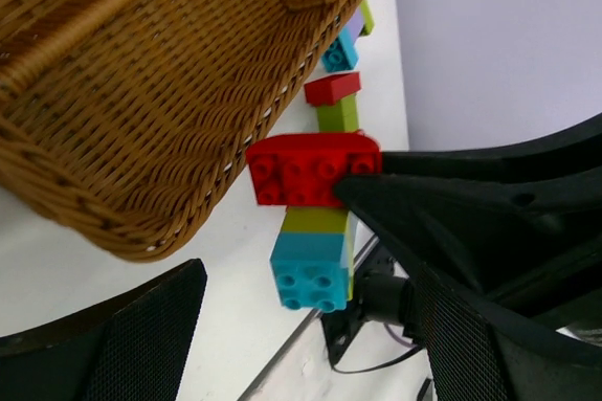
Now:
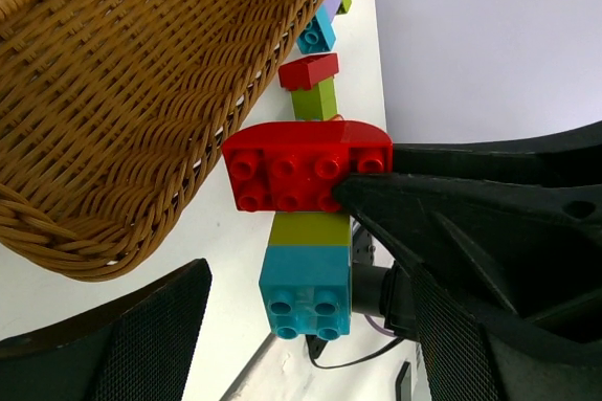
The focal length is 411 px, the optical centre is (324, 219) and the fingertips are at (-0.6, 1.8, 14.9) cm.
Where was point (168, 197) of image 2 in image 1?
[201, 194]
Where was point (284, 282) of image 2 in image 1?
[290, 260]
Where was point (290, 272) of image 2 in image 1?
[296, 253]
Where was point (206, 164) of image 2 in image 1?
[236, 167]
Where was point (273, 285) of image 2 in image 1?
[281, 262]
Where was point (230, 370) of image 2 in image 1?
[253, 366]
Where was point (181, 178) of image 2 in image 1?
[214, 178]
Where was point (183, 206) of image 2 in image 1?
[215, 203]
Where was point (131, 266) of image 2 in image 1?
[168, 252]
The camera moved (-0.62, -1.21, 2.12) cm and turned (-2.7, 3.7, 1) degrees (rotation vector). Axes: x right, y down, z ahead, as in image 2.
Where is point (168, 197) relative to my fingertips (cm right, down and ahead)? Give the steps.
In image 1: (201, 194)
Lens distortion: small
Corrected for the turn = (201, 194) rotated by (2.7, -3.7, -1) degrees = (170, 176)
Shift in y = 176 - 197 = -21 px
Pixels from centre = 176 - 219 = -43 px
Depth = (focal length * move down - pixels from centre * move ahead) / shift = (411 * (-1.21) - (-43) * 2.12) / (-21) = (-497.31 - (-91.16)) / (-21) = -406.15 / (-21) = 19.3 cm
Right of the camera = (x - centre x) * depth / focal length = (168 - 324) * 19.3 / 411 = -7.3 cm
Down from the camera = (y - centre y) * depth / focal length = (197 - 219) * 19.3 / 411 = -1.0 cm
From the fingertips = (right, down, depth) - fingertips = (-7.3, -1.0, 19.3) - (-0.6, 1.8, 14.9) = (-6.7, -2.8, 4.4) cm
Would the fingertips close on that exact spot? no
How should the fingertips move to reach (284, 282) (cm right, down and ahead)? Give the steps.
In image 1: (290, 260)
Lens distortion: small
Corrected for the turn = (290, 260) rotated by (2.7, -3.7, -1) degrees = (264, 242)
Shift in y = 242 - 282 = -40 px
Pixels from centre = 242 - 219 = 23 px
Depth = (focal length * move down - pixels from centre * move ahead) / shift = (411 * (-1.21) - 23 * 2.12) / (-40) = (-497.31 - 48.76) / (-40) = -546.07 / (-40) = 13.7 cm
Right of the camera = (x - centre x) * depth / focal length = (284 - 324) * 13.7 / 411 = -1.3 cm
Down from the camera = (y - centre y) * depth / focal length = (282 - 219) * 13.7 / 411 = 2.1 cm
From the fingertips = (right, down, depth) - fingertips = (-1.3, 2.1, 13.7) - (-0.6, 1.8, 14.9) = (-0.7, 0.3, -1.2) cm
Would the fingertips close on that exact spot? yes
